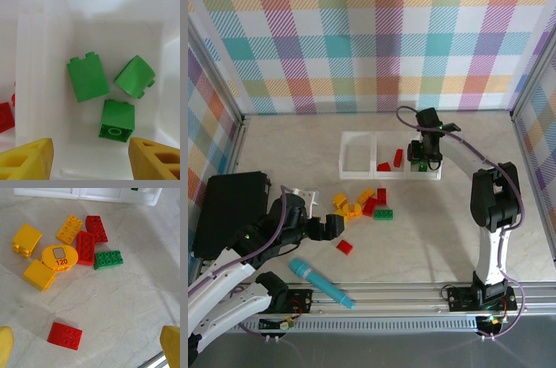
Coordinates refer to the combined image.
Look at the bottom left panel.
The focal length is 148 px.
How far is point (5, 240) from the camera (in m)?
0.246
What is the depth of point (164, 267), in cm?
40.0
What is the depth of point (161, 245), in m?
0.420
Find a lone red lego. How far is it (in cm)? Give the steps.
Location: (65, 335)
Edges: (50, 331), (79, 340)
Apparent size = √((79 - 50)² + (340 - 331)²) = 30 px
Real size ≈ 5.0 cm
Depth = focal length · real size / apparent size = 148 · 5.0 / 30 = 24.7 cm
